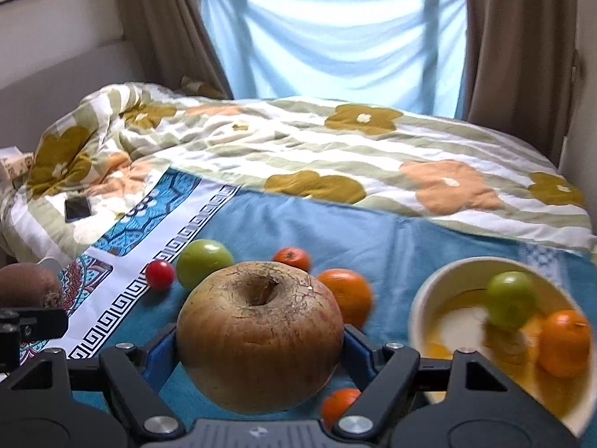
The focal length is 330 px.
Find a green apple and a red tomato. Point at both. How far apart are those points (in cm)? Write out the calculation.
Green apple: pixel (202, 257), depth ≈ 30.0 cm
Red tomato: pixel (160, 275), depth ≈ 32.4 cm
Difference across the image ≈ 5.1 cm
Depth difference = 32.4 - 30.0 = 2.4 cm
Total distance = sqrt(difference across the image^2 + depth difference^2) = sqrt(5.1^2 + 2.4^2) = 5.6 cm
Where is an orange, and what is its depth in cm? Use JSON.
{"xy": [352, 292], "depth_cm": 25.0}
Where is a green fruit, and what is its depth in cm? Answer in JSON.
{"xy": [509, 305], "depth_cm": 21.5}
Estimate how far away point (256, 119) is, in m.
1.153
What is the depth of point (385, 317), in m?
0.275
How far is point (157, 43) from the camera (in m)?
1.495
